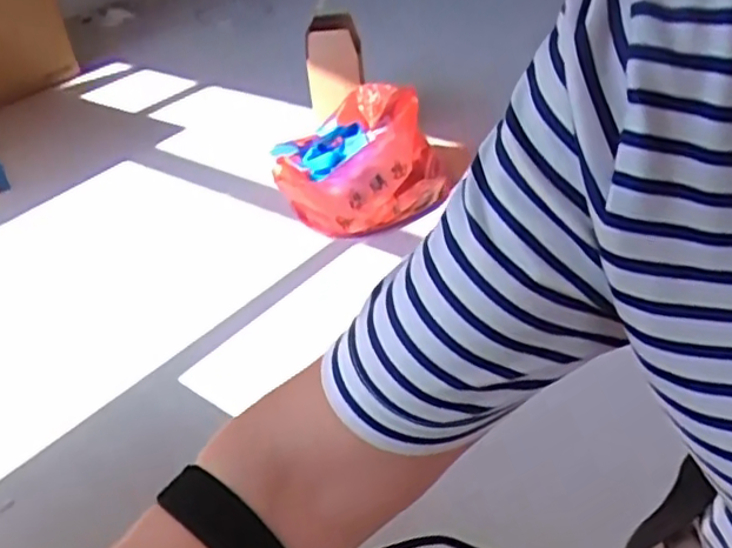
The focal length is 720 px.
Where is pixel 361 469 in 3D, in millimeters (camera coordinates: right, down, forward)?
(-2, 76, 279)

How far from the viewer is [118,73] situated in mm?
2383

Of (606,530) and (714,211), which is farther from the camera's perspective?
(606,530)

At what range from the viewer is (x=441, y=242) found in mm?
258

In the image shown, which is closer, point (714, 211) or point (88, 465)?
point (714, 211)

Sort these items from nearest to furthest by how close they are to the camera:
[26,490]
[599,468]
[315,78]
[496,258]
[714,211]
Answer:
[714,211] < [496,258] < [599,468] < [26,490] < [315,78]

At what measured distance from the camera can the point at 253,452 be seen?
0.289 meters

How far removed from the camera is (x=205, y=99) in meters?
2.267

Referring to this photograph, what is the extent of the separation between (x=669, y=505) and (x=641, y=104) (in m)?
0.346

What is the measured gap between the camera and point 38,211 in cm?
189.2

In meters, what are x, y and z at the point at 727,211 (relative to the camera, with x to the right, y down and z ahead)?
(0.108, -0.019, 0.213)

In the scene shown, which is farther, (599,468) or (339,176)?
(339,176)

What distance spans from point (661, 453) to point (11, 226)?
1.784 m

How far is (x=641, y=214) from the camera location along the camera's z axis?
0.703 feet

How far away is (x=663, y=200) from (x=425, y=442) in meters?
0.125

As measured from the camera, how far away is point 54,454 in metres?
1.223

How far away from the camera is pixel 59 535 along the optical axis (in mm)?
1193

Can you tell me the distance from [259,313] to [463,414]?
3.972 feet

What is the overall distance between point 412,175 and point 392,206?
0.266 feet

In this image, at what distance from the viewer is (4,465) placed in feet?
8.422

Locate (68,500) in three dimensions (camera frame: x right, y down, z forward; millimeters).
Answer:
(-500, 381, 1207)

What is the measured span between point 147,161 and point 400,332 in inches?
76.89

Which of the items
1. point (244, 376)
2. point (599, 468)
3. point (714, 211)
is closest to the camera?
point (714, 211)
